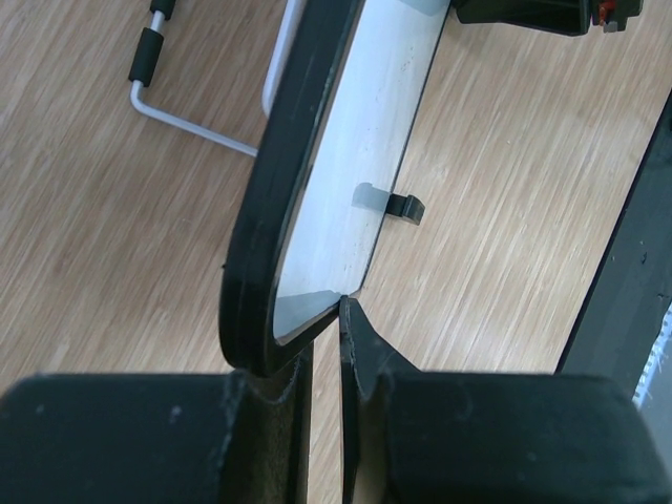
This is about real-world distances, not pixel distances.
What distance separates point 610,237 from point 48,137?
1.406 ft

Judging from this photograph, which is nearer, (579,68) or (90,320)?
(90,320)

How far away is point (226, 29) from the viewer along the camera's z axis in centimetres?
22.3

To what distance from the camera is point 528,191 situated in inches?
12.73

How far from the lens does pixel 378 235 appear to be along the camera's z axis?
0.269 m

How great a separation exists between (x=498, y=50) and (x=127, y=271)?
289mm

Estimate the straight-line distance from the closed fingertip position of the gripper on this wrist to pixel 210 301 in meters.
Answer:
0.109

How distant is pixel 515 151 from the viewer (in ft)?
1.029

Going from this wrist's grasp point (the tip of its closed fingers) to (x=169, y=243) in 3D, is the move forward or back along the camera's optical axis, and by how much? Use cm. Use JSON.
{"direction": "forward", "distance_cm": 7.3}

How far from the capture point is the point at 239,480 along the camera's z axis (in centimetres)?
3.5

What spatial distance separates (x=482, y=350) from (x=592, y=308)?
0.127 meters

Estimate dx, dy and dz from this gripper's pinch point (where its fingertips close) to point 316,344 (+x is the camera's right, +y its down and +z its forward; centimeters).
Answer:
(-1.0, 4.0, 11.5)

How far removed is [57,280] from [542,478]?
9.14 inches

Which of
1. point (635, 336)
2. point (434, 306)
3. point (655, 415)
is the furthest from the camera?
point (655, 415)

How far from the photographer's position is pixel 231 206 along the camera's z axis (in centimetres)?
23.3

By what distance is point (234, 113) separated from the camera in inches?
9.02

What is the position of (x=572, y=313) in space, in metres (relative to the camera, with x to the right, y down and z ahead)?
(0.206, 0.052, 0.358)

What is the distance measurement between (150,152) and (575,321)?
365mm

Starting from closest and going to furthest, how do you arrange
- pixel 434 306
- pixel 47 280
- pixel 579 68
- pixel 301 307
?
pixel 301 307
pixel 47 280
pixel 434 306
pixel 579 68

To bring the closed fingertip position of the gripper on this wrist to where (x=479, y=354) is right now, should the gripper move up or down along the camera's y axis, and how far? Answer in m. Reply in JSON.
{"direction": "down", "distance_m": 0.060}

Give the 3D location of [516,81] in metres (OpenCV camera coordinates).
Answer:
(0.135, -0.130, 0.307)

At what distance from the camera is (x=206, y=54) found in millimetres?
220

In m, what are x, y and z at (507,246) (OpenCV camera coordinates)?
(0.133, -0.006, 0.320)

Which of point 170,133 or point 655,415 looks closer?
point 170,133

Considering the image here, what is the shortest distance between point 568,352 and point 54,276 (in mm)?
385

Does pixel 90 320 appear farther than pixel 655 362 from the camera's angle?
No

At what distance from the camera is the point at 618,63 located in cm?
35.0
